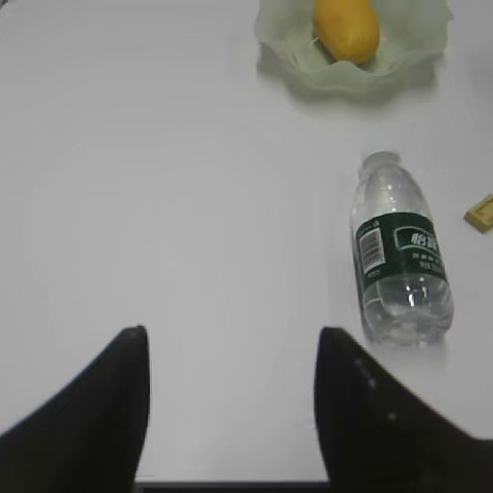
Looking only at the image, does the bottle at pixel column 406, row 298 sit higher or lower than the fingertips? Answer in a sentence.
In the image, the bottle at pixel column 406, row 298 appears higher than the fingertips.
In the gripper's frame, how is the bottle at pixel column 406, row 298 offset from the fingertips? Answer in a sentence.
The fingertips will meet the bottle at pixel column 406, row 298 after a gripper-frame move of 4.9 inches to the right, 3.7 inches down and 8.2 inches forward.
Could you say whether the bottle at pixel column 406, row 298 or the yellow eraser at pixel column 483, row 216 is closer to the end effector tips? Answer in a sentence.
It's the bottle that's closer.
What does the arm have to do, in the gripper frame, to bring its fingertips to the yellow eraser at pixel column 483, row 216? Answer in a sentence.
It's 8.7 inches to the right, 2.8 inches down and 12.3 inches forward in the gripper's frame.
